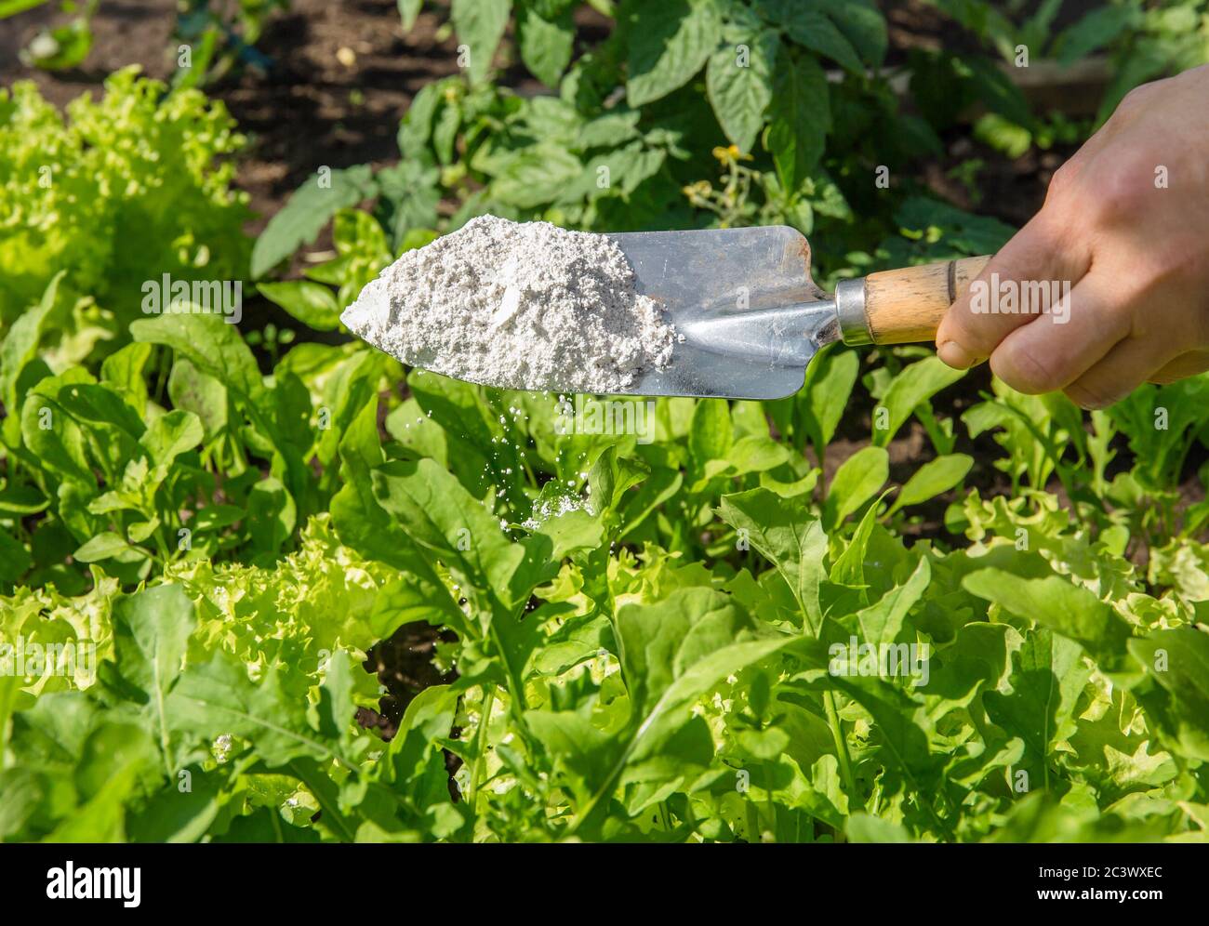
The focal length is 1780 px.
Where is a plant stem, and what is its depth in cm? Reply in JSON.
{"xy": [842, 748], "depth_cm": 53.9}
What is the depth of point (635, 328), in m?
0.601
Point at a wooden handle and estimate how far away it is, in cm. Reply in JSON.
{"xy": [915, 298], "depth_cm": 56.6}
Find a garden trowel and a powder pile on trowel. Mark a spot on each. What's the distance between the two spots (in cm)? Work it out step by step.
Garden trowel: at (773, 306), depth ≈ 60.2 cm
Powder pile on trowel: at (515, 310), depth ≈ 59.0 cm
Difference in the image plane ≈ 8.6 cm
Depth difference = 60.2 - 59.0 = 1.2 cm
Total distance = √(difference in the image plane² + depth difference²) = √(8.6² + 1.2²) = 8.7 cm
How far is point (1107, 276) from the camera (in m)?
0.537
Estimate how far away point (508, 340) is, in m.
0.593
